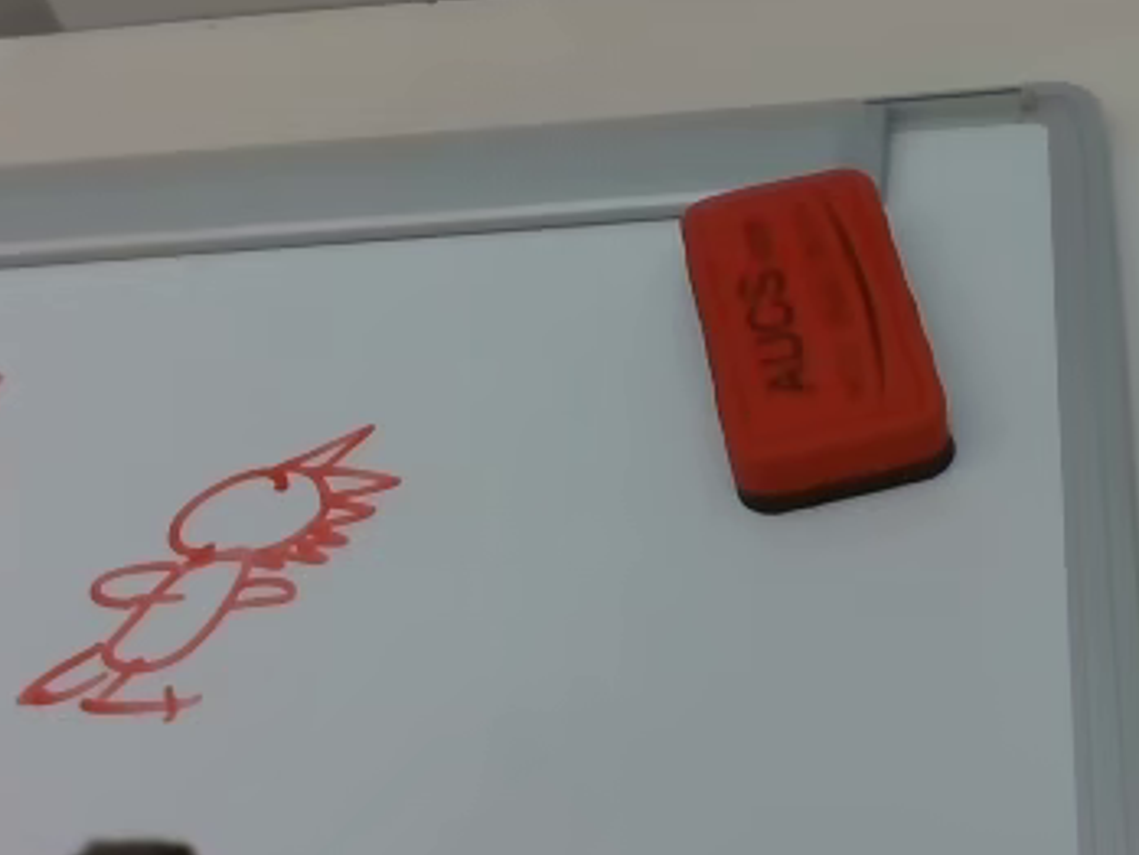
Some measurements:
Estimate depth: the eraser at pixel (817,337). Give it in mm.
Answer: about 518mm
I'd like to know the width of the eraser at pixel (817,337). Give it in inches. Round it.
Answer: about 2in
